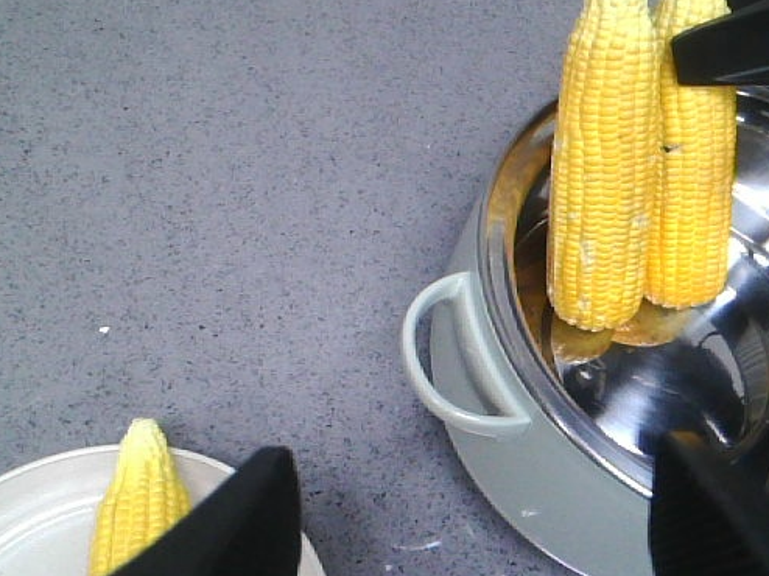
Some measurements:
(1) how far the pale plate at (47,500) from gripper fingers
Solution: Roughly 308 mm.
